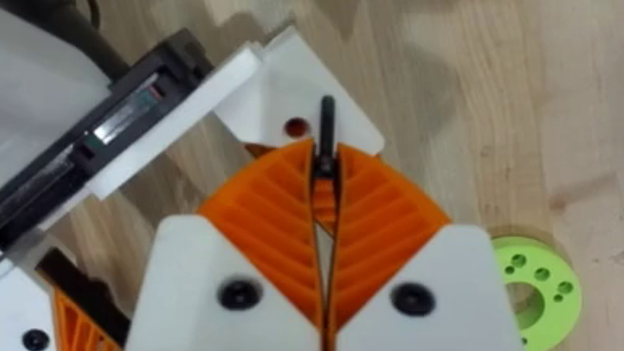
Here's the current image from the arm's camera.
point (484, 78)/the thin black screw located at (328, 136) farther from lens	point (484, 78)
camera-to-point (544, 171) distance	39.7 centimeters
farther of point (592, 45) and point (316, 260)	point (592, 45)
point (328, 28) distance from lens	36.7 centimeters
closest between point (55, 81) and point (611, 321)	point (55, 81)
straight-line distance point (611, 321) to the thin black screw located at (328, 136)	34.0 centimeters
